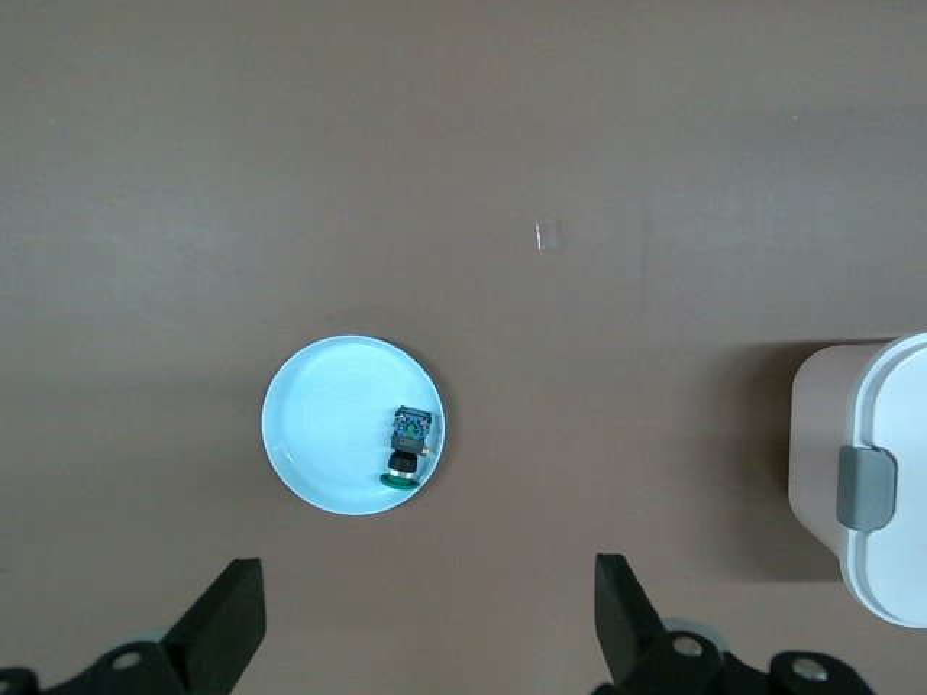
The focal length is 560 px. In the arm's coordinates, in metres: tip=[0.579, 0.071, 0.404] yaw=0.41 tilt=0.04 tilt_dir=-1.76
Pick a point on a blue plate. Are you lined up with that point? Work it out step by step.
Blue plate: at (312, 435)
Where the gripper would land: (467, 366)
Error right in the picture ≈ -0.162 m
Error up in the picture ≈ -0.069 m
Picture right, in the arm's axes = (cos(yaw), sin(yaw)) = (cos(0.41), sin(0.41)) = (0.917, 0.399)
Picture up, in the arm's axes = (-sin(yaw), cos(yaw)) = (-0.399, 0.917)
Move = error right × picture right + error up × picture up = -0.162 × (0.917, 0.399) + (-0.069) × (-0.399, 0.917) = (-0.121, -0.128) m
Goal = tip + move = (0.579, 0.071) + (-0.121, -0.128) = (0.458, -0.057) m
Length of the move = √((-0.121)² + (-0.128)²) = 0.176 m
Lined up (within 0.02 m)? 0.176 ≥ 0.02, so no
